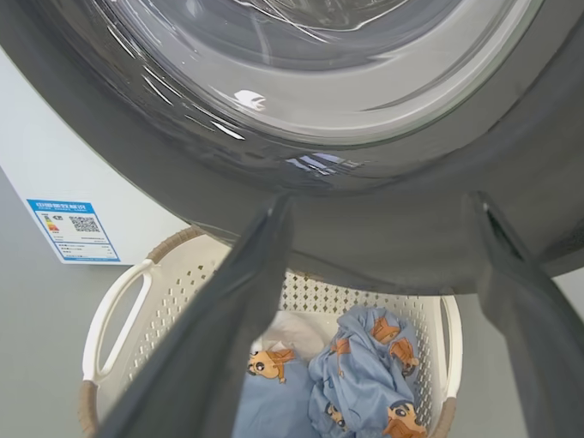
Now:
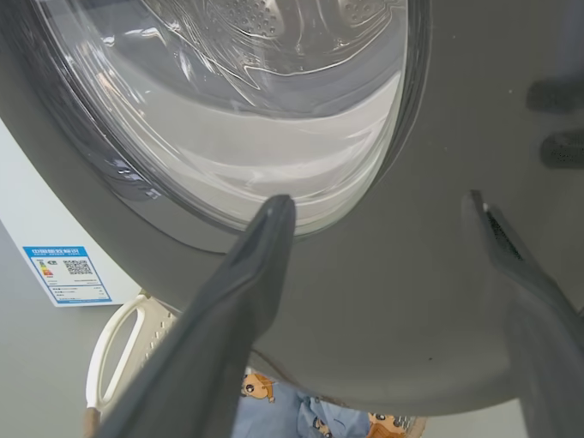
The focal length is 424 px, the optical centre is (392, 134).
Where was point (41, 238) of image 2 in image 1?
[47, 191]
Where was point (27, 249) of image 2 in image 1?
[31, 202]
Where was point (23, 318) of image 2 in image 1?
[28, 272]
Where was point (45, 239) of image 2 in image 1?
[51, 192]
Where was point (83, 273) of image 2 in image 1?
[90, 231]
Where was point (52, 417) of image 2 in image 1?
[53, 379]
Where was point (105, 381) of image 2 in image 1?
[104, 350]
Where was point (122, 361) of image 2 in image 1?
[124, 329]
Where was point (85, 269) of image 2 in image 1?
[92, 226]
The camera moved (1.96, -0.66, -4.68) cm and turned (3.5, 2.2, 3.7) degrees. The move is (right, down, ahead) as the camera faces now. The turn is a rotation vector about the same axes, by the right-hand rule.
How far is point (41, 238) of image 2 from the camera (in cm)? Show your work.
In image 1: (47, 191)
Lens distortion: too large to triangulate
Depth by eye ≈ 44.2 cm
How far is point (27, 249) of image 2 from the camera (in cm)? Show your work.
In image 1: (31, 202)
Lens distortion: too large to triangulate
Depth by eye ≈ 44.9 cm
